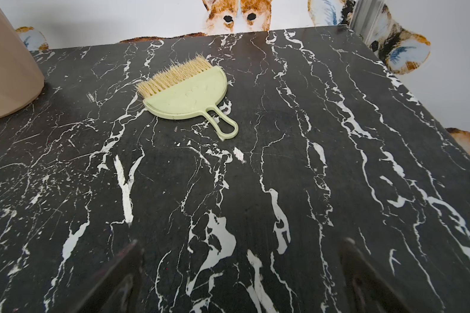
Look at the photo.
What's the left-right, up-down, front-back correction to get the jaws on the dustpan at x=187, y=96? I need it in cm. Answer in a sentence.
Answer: The end effector reaches the dustpan at x=187, y=96 with its fingertips after moving 7.7 centimetres to the left, 1.3 centimetres up and 19.9 centimetres forward.
